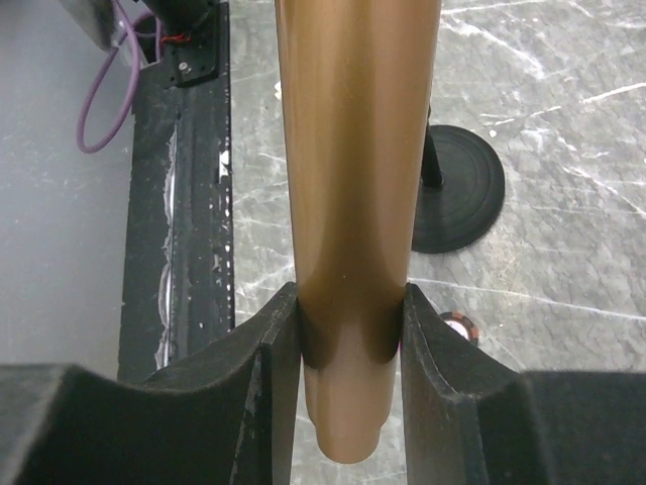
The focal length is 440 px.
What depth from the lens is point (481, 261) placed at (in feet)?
1.10

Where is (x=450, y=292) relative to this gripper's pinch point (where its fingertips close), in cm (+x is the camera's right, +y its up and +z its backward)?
(9.1, -2.1, -18.8)

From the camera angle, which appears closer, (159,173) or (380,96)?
(380,96)

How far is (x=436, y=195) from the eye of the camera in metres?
0.35

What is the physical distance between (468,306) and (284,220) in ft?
0.61

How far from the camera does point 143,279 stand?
0.45 m

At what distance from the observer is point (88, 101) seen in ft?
1.87

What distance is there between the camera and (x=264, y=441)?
0.293 feet

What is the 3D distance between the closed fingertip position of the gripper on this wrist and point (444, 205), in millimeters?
225

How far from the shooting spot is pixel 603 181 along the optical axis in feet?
1.06

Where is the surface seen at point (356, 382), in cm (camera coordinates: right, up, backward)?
(1.0, -4.2, -13.3)

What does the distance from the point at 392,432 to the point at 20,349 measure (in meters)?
0.39

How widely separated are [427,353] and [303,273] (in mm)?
44

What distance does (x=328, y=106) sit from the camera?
0.09 m

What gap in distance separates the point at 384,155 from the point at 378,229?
19 millimetres

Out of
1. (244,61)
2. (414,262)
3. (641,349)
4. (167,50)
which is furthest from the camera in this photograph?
(167,50)

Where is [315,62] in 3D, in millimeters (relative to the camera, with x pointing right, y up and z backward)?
(-1, 35, -84)

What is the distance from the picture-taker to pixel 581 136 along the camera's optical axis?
0.34m

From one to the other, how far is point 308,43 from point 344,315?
0.220 ft

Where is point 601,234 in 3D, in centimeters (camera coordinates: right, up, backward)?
(21.1, 0.6, -31.0)

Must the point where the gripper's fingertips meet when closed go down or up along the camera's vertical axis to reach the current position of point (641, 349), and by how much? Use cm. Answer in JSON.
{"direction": "down", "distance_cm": 5.5}

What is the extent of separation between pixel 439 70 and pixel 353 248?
1.194 ft

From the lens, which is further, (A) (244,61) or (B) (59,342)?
(A) (244,61)

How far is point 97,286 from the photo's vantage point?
0.46 meters

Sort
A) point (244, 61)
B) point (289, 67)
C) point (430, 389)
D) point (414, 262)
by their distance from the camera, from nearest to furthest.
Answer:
point (430, 389) < point (289, 67) < point (414, 262) < point (244, 61)

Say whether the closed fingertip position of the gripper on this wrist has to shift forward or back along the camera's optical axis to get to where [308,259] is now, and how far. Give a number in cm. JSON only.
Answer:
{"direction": "back", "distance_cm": 3.6}

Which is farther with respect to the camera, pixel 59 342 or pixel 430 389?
pixel 59 342
